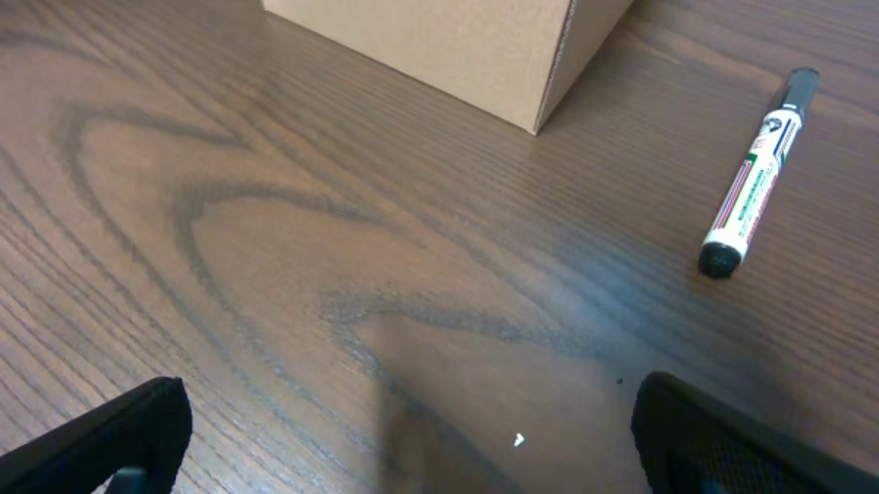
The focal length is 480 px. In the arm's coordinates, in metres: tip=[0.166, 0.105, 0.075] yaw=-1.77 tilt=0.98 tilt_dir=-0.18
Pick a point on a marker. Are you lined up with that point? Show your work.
Marker: at (724, 251)
Where the gripper would land, going straight down: (414, 462)
Error right in the picture ≈ 0.126 m
Error up in the picture ≈ 0.077 m
Picture right, in the arm's axes = (cos(yaw), sin(yaw)) = (cos(-1.77), sin(-1.77)) = (-0.198, -0.980)
Picture up, in the arm's axes = (-sin(yaw), cos(yaw)) = (0.980, -0.198)
Move = error right × picture right + error up × picture up = 0.126 × (-0.198, -0.980) + 0.077 × (0.980, -0.198) = (0.051, -0.139) m
New position = tip + move = (0.166, 0.105) + (0.051, -0.139) = (0.217, -0.034) m
Length of the move = √(0.051² + (-0.139)²) = 0.148 m
Lined up (within 0.02 m)? 0.148 ≥ 0.02, so no
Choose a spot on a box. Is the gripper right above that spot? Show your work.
Box: at (492, 35)
Where the gripper would land, going straight down: (414, 462)
Error right in the picture ≈ 0.036 m
Error up in the picture ≈ 0.165 m
Picture right, in the arm's axes = (cos(yaw), sin(yaw)) = (cos(-1.77), sin(-1.77)) = (-0.198, -0.980)
Picture up, in the arm's axes = (-sin(yaw), cos(yaw)) = (0.980, -0.198)
Move = error right × picture right + error up × picture up = 0.036 × (-0.198, -0.980) + 0.165 × (0.980, -0.198) = (0.155, -0.068) m
New position = tip + move = (0.166, 0.105) + (0.155, -0.068) = (0.321, 0.037) m
Length of the move = √(0.155² + (-0.068)²) = 0.169 m
Lined up (within 0.02 m)? 0.169 ≥ 0.02, so no
